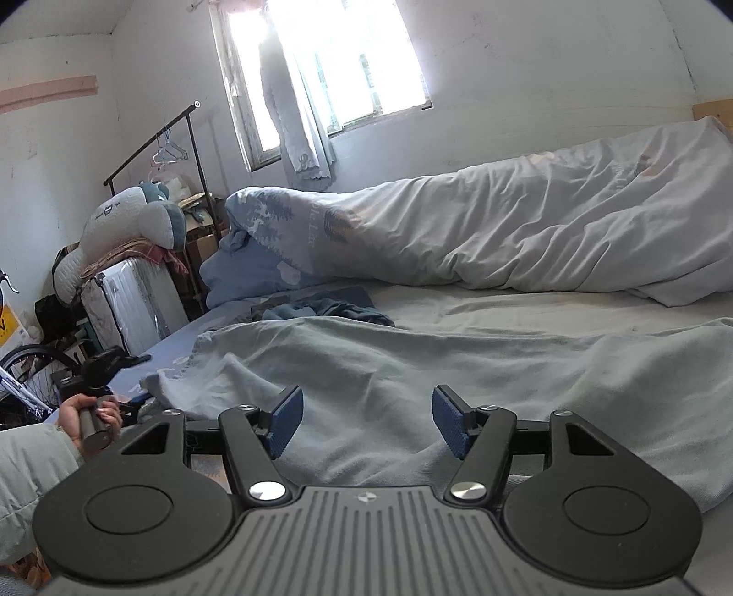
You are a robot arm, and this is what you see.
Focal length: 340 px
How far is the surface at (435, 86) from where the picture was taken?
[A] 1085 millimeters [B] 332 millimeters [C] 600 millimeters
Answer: A
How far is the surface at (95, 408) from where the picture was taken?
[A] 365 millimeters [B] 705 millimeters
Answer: A
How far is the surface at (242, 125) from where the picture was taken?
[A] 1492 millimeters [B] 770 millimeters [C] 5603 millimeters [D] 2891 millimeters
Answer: A
